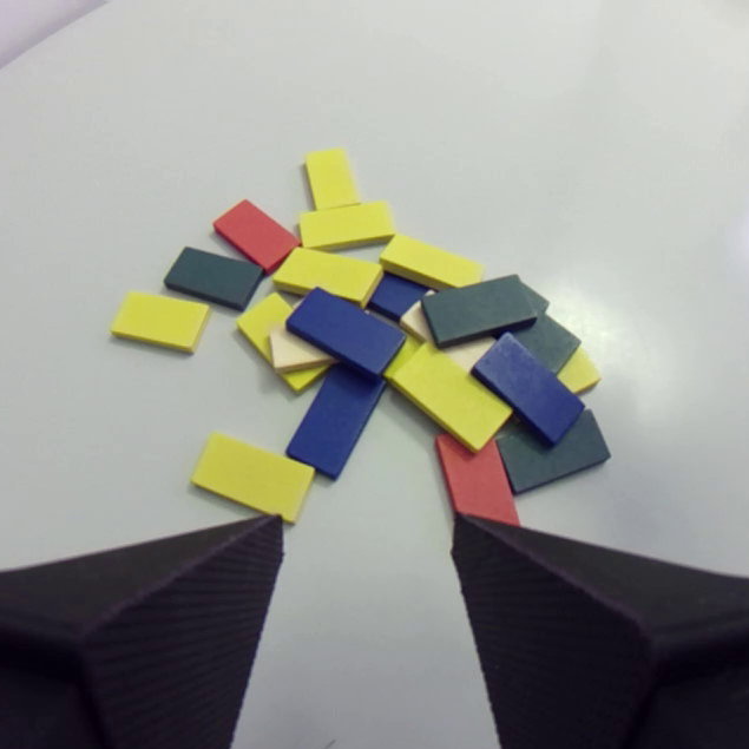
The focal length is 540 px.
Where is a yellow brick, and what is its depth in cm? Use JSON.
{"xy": [253, 475], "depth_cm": 18.9}
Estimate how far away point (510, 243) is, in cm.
23.5
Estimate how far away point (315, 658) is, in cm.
16.7
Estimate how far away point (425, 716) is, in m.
0.16
